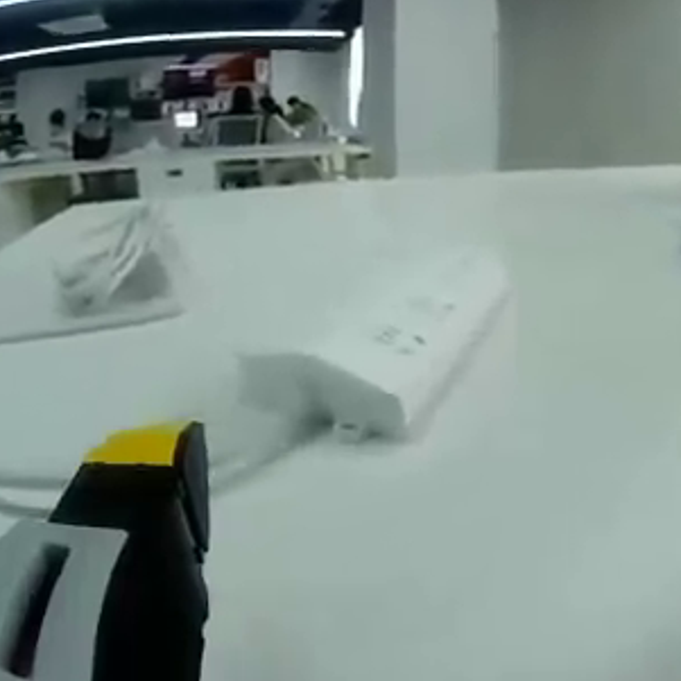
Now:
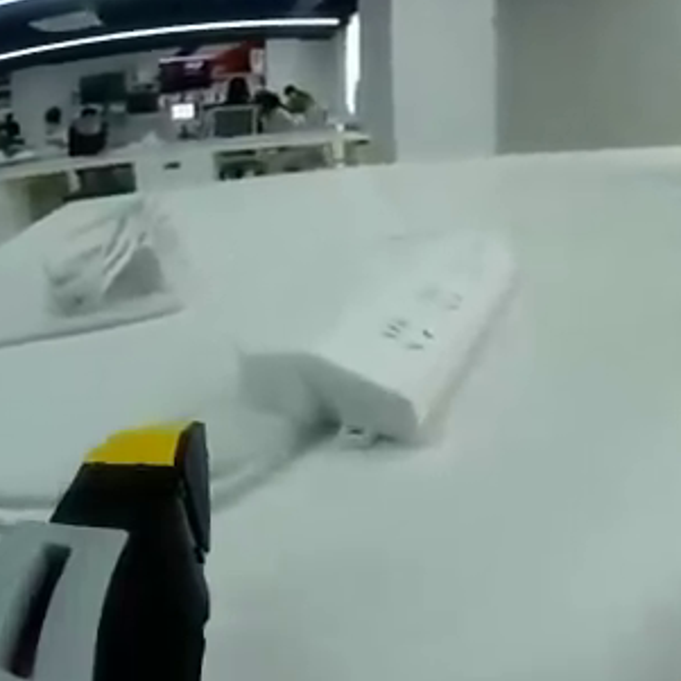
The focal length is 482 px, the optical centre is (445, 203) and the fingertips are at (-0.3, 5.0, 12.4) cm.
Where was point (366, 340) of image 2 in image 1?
[360, 345]
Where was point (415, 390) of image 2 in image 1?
[407, 392]
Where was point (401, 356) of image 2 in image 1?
[394, 360]
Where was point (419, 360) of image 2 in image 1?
[412, 364]
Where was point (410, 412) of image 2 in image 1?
[401, 411]
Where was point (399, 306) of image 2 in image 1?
[393, 313]
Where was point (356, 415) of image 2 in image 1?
[349, 413]
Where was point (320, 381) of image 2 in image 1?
[315, 381]
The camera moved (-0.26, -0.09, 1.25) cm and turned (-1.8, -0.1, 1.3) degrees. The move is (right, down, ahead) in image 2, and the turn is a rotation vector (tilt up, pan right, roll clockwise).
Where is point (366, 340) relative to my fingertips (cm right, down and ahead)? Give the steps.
Match in image 1: (360, 345)
Lens distortion: small
Corrected for the turn = (360, 345) rotated by (1.8, 0.1, -1.3) degrees = (365, 331)
Parallax in y = 331 - 340 = -9 px, too small to triangulate
Estimated depth: about 20.3 cm
Right of the camera: about -3.5 cm
Down from the camera: about 6.0 cm
Offset = (right, down, depth) - fingertips = (-3.5, 6.0, 20.3) - (-0.3, 5.0, 12.4) = (-3.2, 1.0, 7.9) cm
Between the fingers? no
